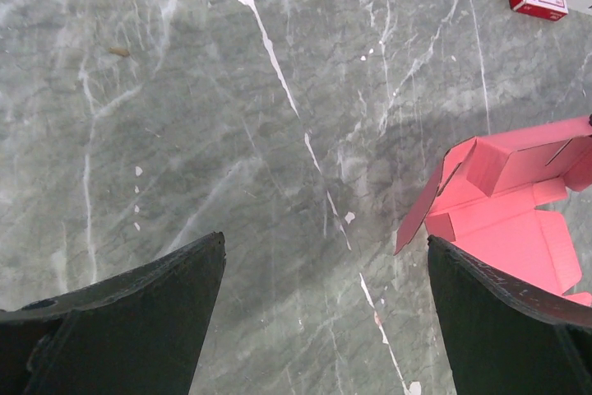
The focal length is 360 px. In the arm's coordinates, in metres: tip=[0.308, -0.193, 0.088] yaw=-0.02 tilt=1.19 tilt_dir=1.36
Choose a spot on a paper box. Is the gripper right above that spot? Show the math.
Paper box: at (484, 221)
Spot straight below the gripper: (276, 256)
Offset right in the picture ≈ 0.166 m
Offset up in the picture ≈ 0.034 m
Picture right, in the arm's axes = (cos(yaw), sin(yaw)) = (cos(-0.02), sin(-0.02)) = (1.000, -0.020)
Picture up, in the arm's axes = (-sin(yaw), cos(yaw)) = (0.020, 1.000)
Move = offset right * picture right + offset up * picture up = 0.166 * (1.000, -0.020) + 0.034 * (0.020, 1.000) = (0.167, 0.031) m
New position = tip + move = (0.308, -0.193) + (0.167, 0.031) = (0.475, -0.162) m
Distance to move = sqrt(0.167^2 + 0.031^2) = 0.170 m
Lined up (within 0.02 m)? 0.170 >= 0.02, so no
